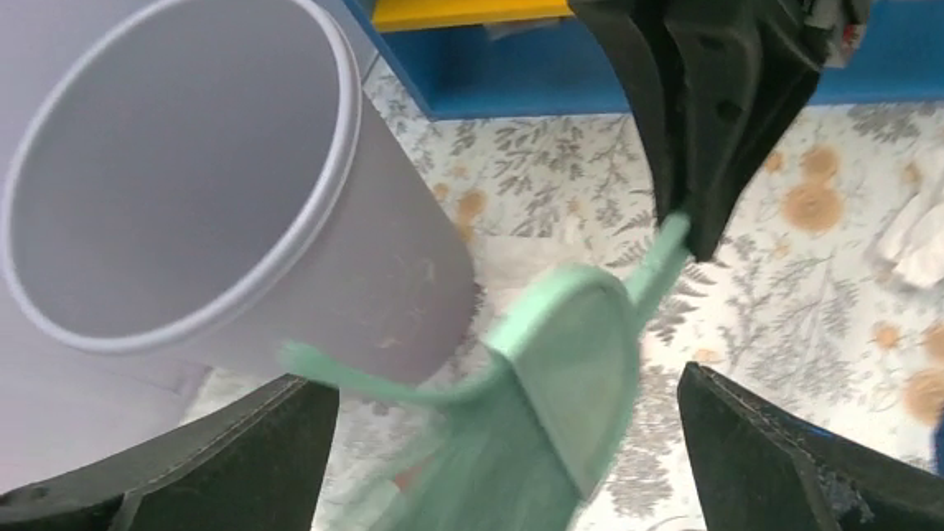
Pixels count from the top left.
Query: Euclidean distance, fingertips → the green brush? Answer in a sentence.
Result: Measured at the fingertips, my distance to the green brush is 4.5cm.
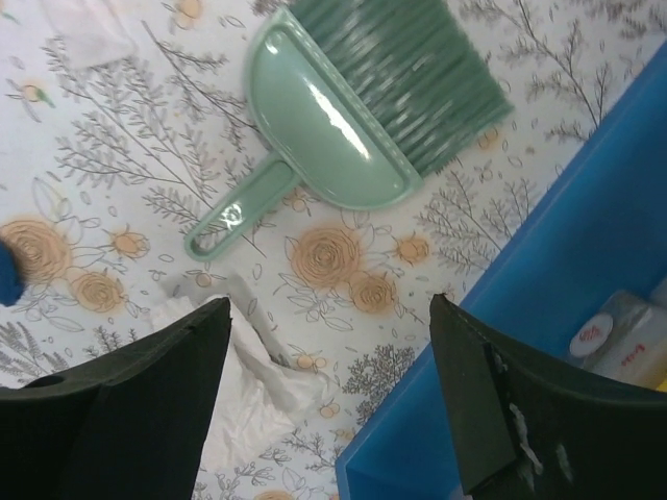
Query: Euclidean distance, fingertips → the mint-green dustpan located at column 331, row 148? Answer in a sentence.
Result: Measured at the fingertips, my distance to the mint-green dustpan located at column 331, row 148 is 11.8cm.
